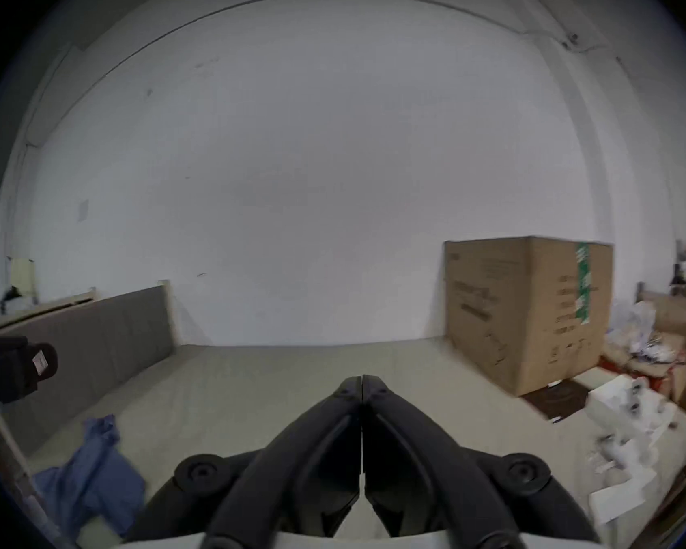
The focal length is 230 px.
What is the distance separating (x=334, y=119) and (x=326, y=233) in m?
0.596

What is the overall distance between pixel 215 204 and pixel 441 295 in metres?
1.247

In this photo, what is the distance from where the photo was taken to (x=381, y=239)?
1061 mm

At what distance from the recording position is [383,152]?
101.2 centimetres

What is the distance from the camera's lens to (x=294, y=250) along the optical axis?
1.069 metres

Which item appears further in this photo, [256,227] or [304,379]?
[256,227]

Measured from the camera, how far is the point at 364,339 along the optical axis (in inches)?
43.79

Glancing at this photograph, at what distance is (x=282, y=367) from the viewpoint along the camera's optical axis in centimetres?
85.8

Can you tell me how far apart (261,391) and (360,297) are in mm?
616

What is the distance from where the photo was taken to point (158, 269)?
1082 mm

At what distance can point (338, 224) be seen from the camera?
3.459 feet

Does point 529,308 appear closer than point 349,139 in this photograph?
Yes

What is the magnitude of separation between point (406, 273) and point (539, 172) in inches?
44.06

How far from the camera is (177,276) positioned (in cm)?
108.6

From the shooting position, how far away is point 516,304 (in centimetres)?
54.2

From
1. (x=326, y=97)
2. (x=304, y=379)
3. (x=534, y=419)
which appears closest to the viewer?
(x=534, y=419)

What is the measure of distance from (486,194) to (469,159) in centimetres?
21.3

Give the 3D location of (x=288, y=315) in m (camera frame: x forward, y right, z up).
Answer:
(1.103, -0.271, -0.199)

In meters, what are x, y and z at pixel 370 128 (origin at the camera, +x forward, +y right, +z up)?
(0.998, 0.127, 0.726)

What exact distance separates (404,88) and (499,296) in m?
1.154

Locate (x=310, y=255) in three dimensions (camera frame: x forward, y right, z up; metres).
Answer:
(1.071, -0.152, 0.090)

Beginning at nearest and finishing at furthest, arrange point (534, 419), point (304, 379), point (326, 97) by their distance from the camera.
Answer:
point (534, 419) < point (304, 379) < point (326, 97)
